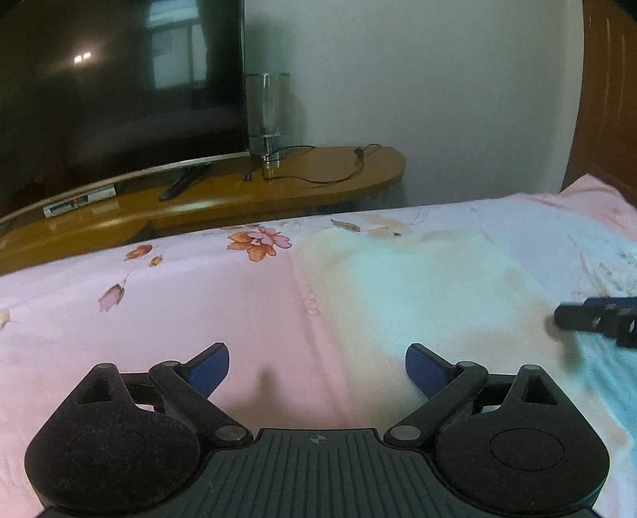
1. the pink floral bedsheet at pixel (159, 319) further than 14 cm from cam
yes
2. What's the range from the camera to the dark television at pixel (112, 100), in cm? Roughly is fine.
51 cm
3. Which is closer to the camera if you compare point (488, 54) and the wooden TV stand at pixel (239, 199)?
the wooden TV stand at pixel (239, 199)
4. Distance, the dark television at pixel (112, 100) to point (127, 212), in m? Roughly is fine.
0.30 m
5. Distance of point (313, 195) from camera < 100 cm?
yes
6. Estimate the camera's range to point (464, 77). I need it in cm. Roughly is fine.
90 cm
